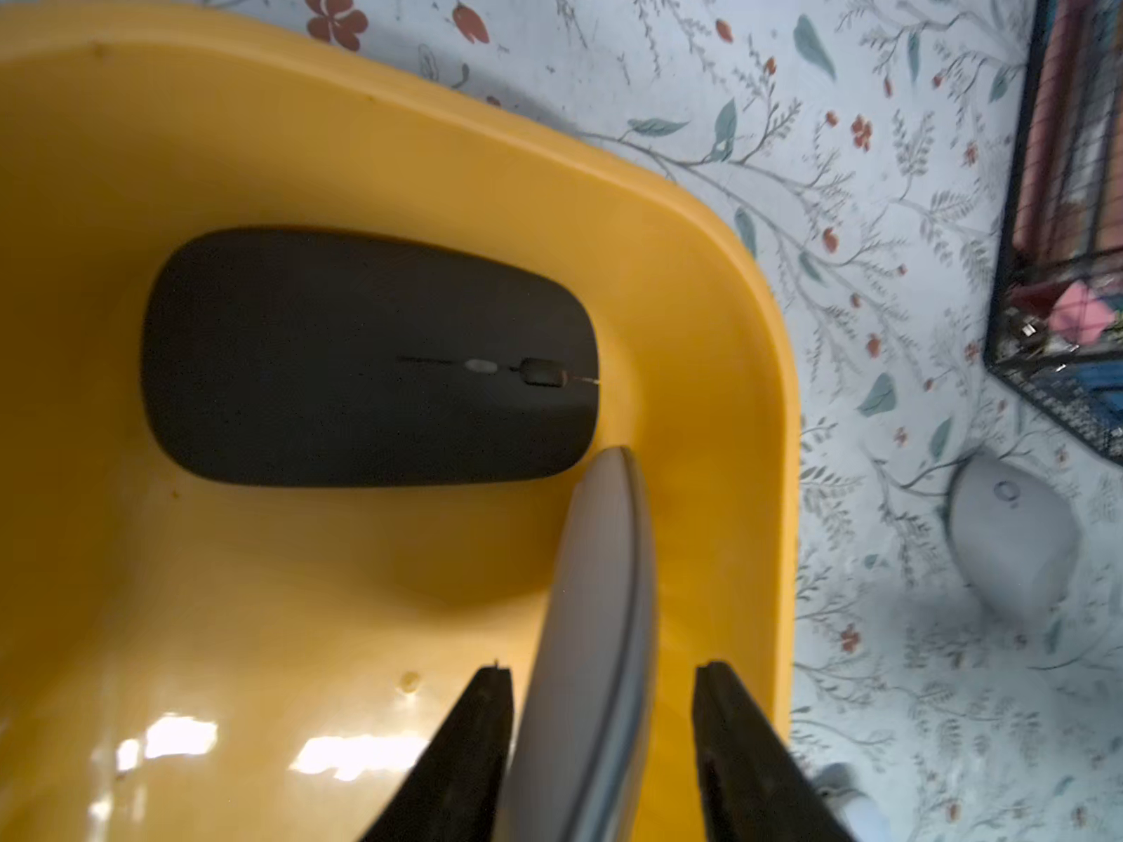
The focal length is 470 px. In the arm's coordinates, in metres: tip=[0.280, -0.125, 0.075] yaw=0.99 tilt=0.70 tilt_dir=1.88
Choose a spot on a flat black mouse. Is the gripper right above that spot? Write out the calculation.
Flat black mouse: at (361, 356)
Spot straight below the gripper: (596, 687)
Offset right in the image ≈ -0.044 m
Offset up in the image ≈ 0.065 m
Image right, in the arm's axes = (cos(yaw), sin(yaw)) = (cos(0.99), sin(0.99)) = (0.549, 0.836)
Image up, in the arm's axes = (-sin(yaw), cos(yaw)) = (-0.836, 0.549)
Move = offset right × image right + offset up × image up = -0.044 × (0.549, 0.836) + 0.065 × (-0.836, 0.549) = (-0.078, -0.001) m
New position = tip + move = (0.280, -0.125) + (-0.078, -0.001) = (0.202, -0.126) m
Length of the move = √((-0.078)² + (-0.001)²) = 0.078 m
Lined up (within 0.02 m)? 0.078 ≥ 0.02, so no
